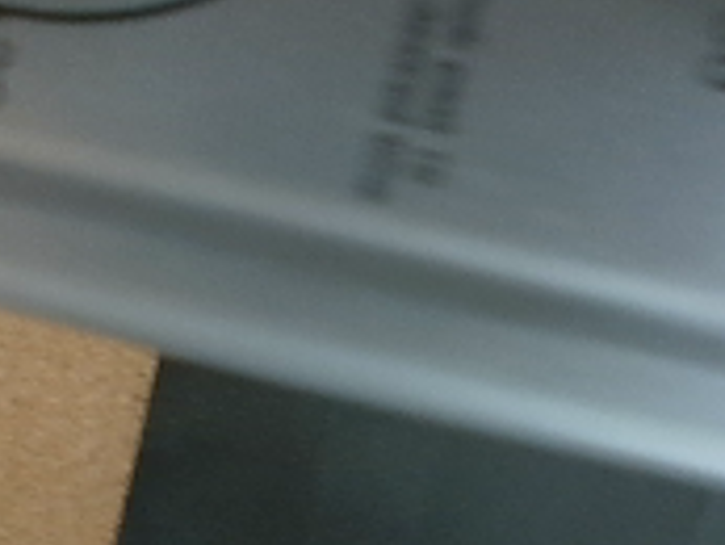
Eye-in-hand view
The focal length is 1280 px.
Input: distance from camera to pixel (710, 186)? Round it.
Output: roughly 7 cm
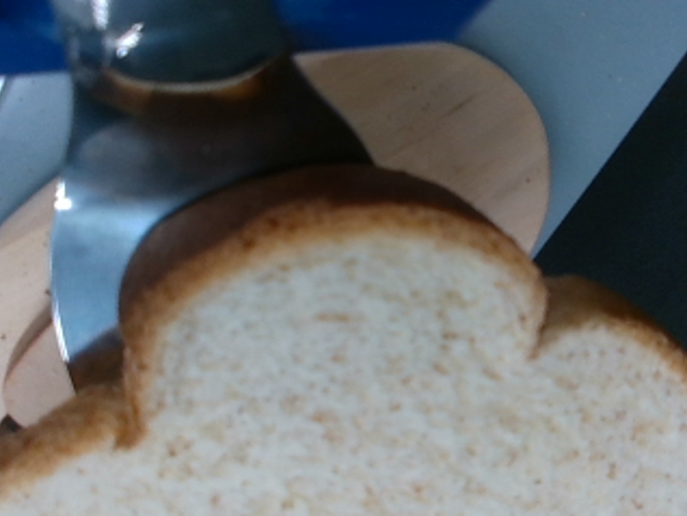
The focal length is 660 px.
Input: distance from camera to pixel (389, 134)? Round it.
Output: roughly 18 cm
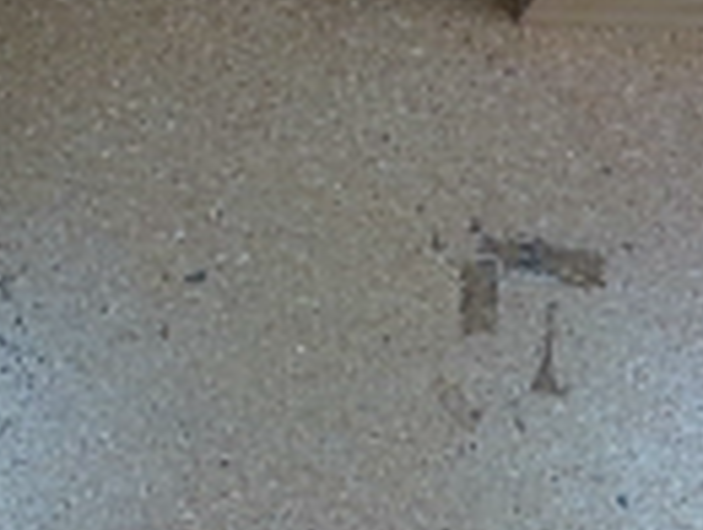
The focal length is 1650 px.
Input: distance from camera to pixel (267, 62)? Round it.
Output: roughly 52 cm
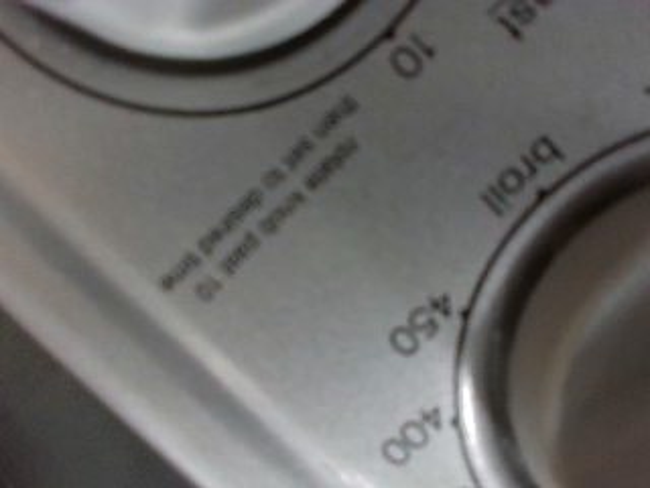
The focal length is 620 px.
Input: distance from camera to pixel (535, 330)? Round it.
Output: roughly 5 cm
